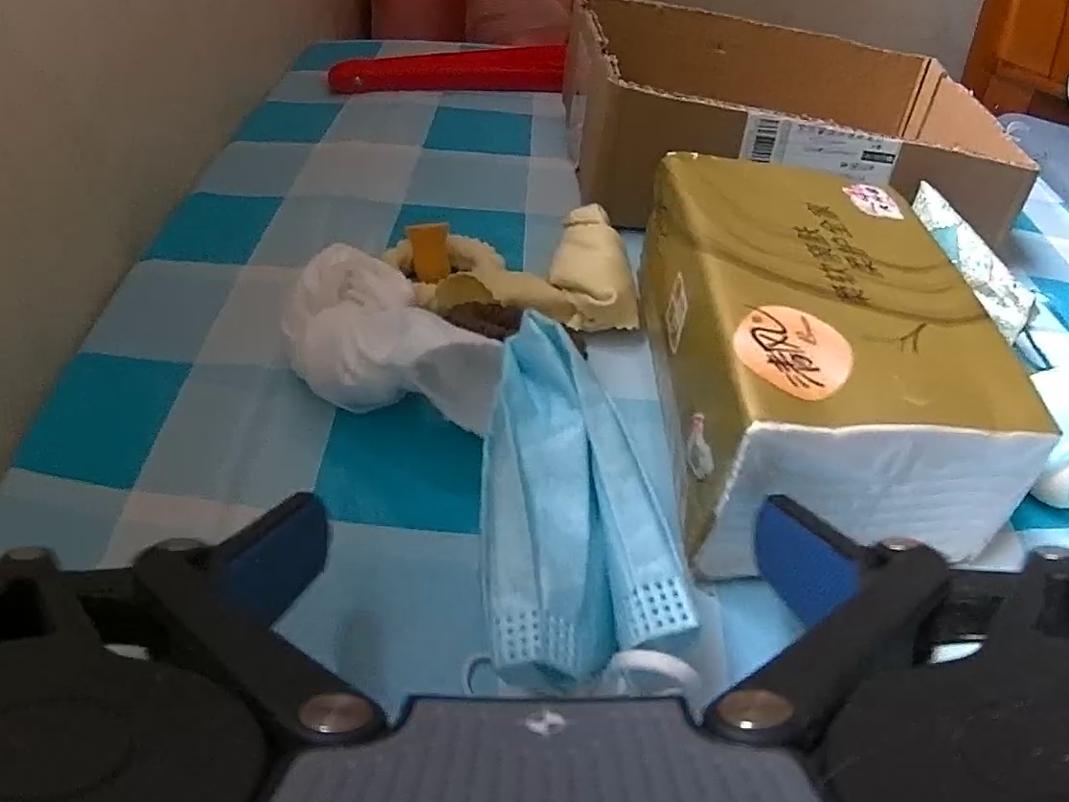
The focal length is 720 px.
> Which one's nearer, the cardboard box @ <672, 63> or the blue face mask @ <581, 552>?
blue face mask
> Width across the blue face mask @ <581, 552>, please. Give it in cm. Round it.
3
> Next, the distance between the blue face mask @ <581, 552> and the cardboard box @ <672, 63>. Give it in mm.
329
